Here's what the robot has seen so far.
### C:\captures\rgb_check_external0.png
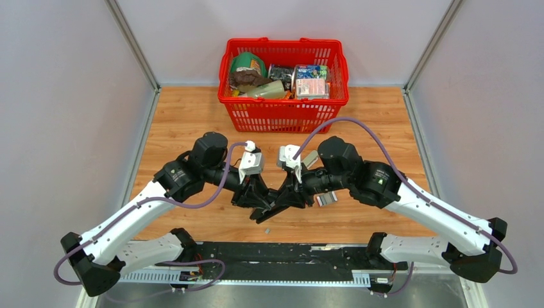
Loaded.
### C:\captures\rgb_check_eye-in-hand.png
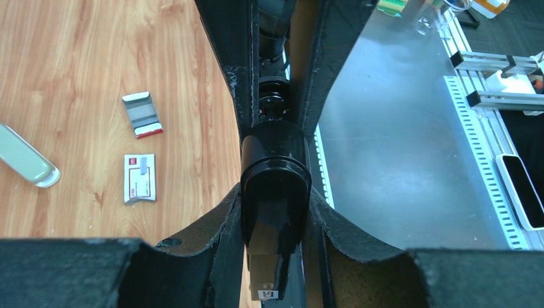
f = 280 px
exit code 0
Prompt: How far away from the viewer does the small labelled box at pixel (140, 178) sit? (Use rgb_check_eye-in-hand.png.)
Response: approx. 37.6 cm

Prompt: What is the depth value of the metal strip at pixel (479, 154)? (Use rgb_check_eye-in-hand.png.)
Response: approx. 57.2 cm

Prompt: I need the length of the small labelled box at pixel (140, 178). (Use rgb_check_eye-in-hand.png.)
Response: approx. 6.4 cm

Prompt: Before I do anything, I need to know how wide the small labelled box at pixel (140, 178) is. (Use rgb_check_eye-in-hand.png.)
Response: approx. 3.9 cm

